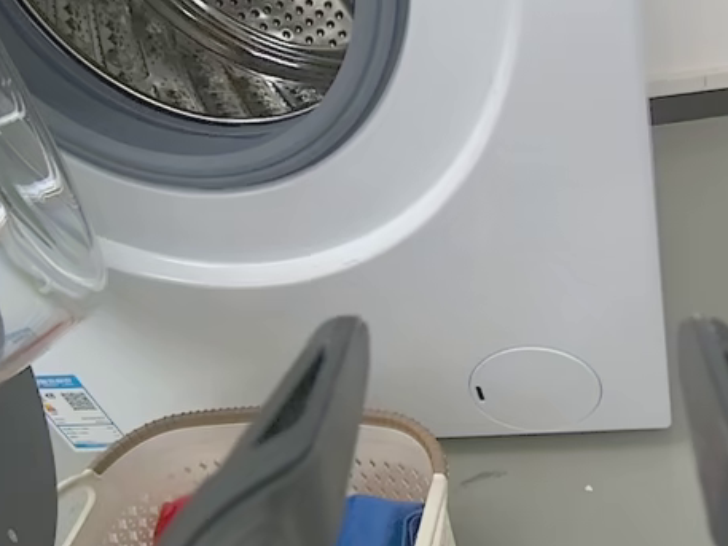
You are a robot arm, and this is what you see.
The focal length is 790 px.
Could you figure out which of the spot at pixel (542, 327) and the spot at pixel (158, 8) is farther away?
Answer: The spot at pixel (158, 8), by depth.
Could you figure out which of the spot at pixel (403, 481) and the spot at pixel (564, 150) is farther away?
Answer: The spot at pixel (403, 481), by depth.
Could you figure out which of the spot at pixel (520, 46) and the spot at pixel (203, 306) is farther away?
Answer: The spot at pixel (203, 306), by depth.
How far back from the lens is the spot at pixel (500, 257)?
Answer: About 56.4 centimetres.
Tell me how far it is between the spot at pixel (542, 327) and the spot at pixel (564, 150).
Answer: approx 16.1 centimetres
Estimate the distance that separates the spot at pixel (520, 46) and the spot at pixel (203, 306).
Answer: 34.4 centimetres
